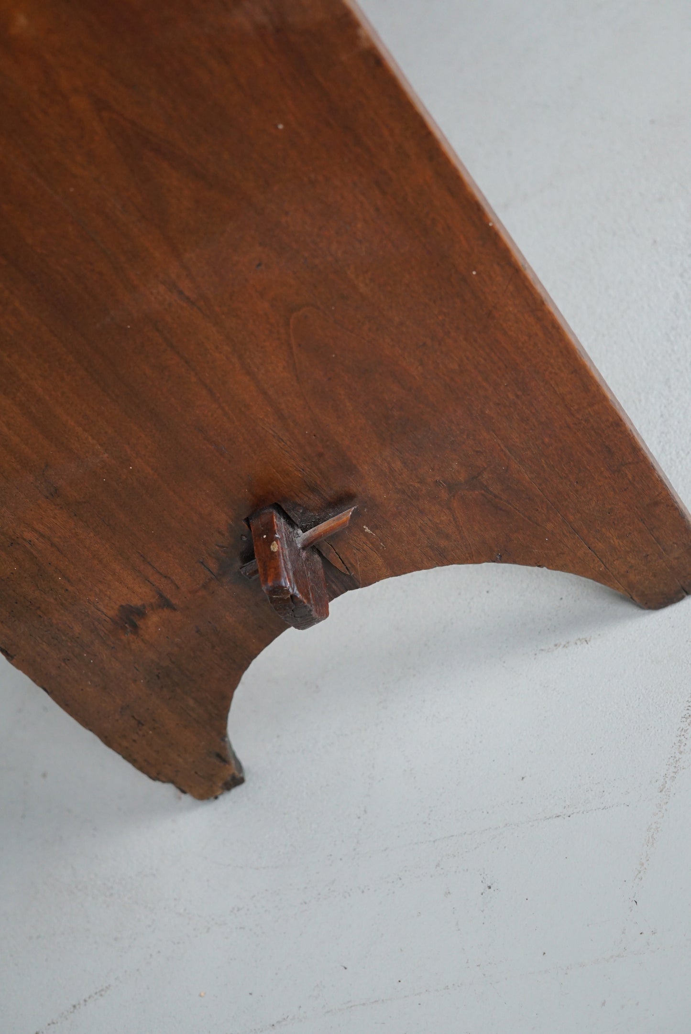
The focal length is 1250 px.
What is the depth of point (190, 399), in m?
0.672
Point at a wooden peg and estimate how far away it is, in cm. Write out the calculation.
Pixel: (292, 565)
Edge pixels: (278, 507), (304, 628)
Span in pixels = √((304 − 278)² + (628 − 507)²) = 124 px
Actual span ≈ 7.0 cm
Depth = focal length × actual span ÷ span in pixels = 1250 × 7.0 ÷ 124 = 70.6 cm
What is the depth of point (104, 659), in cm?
80.4
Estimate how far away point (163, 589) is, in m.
0.764
